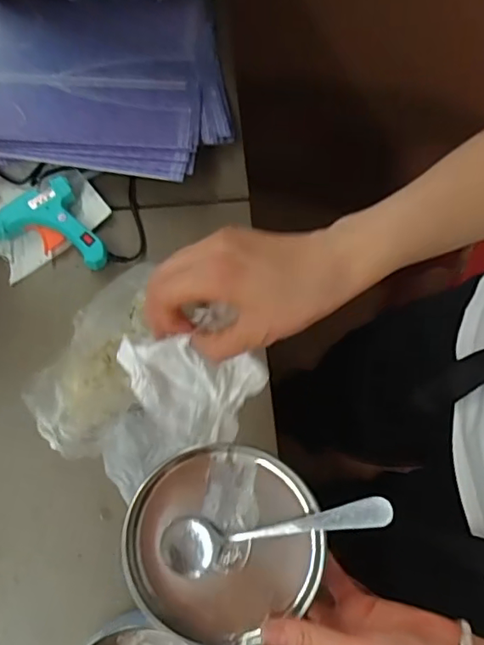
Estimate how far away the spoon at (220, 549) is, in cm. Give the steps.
Opposite edges: (160, 546), (392, 521)
Physical span parallel to the image plane ≈ 15.5 cm
Span in the image = √((392 - 160)² + (546 - 521)²) = 233 px
Focal length ≈ 550 px
Distance from the camera = focal length × physical span / span in the image = 550 × 15.5 / 233 = 36.6 cm
